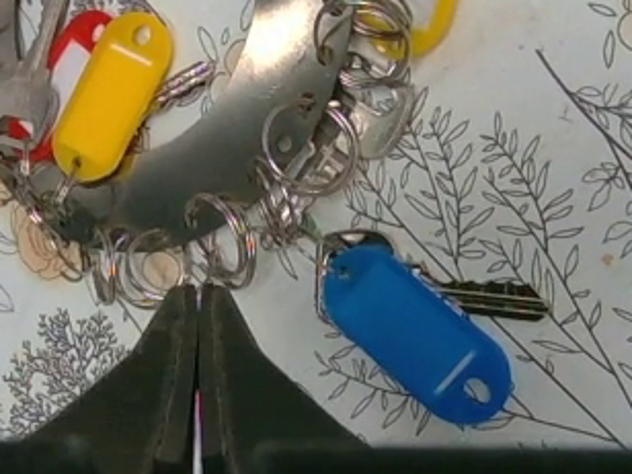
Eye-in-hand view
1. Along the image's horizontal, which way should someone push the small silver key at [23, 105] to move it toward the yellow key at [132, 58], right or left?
right
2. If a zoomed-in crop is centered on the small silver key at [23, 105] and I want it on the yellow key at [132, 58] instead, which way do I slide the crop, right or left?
right
